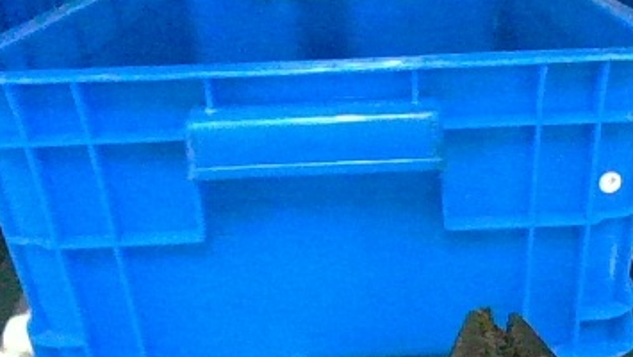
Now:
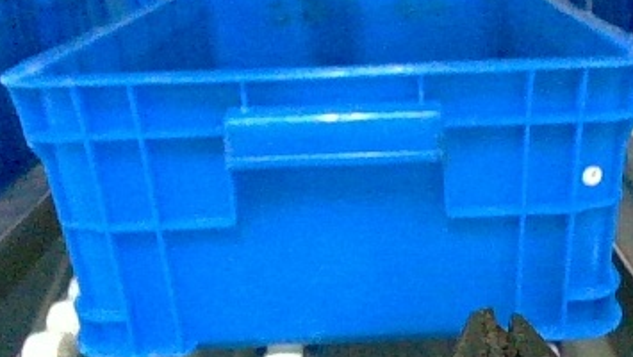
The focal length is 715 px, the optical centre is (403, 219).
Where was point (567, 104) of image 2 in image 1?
[584, 101]
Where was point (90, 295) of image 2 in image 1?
[42, 317]
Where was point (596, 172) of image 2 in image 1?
[615, 178]
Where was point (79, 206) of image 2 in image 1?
[24, 219]
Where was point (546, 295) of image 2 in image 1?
[556, 314]
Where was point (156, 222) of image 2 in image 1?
[113, 237]
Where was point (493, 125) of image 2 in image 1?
[498, 127]
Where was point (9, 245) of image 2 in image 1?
out of view
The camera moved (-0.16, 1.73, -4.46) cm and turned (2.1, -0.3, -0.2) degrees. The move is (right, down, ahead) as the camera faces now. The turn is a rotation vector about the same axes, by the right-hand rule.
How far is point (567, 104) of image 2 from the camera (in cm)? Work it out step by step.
Same point in image 1: (584, 101)
Lens distortion: small
Without the rotation = (584, 101) rotated by (-2.1, 0.3, 0.2) degrees = (587, 128)
Disparity in y = 128 - 104 = 24 px
Pixels from centre = 128 - 219 = -91 px
Depth = (focal length * move down - pixels from centre * move ahead) / disparity = (715 * 1.73 - (-91) * (-4.46)) / 24 = (1236.95 - 405.86) / 24 = 831.09 / 24 = 34.6 cm
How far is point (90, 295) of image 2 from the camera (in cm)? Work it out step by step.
Same point in image 1: (42, 317)
Lens distortion: small
Without the rotation = (42, 317) rotated by (-2.1, 0.3, 0.2) degrees = (44, 342)
Disparity in y = 342 - 295 = 47 px
Pixels from centre = 342 - 219 = 123 px
Depth = (focal length * move down - pixels from centre * move ahead) / disparity = (715 * 1.73 - 123 * (-4.46)) / 47 = (1236.95 - (-548.58)) / 47 = 1785.53 / 47 = 38.0 cm
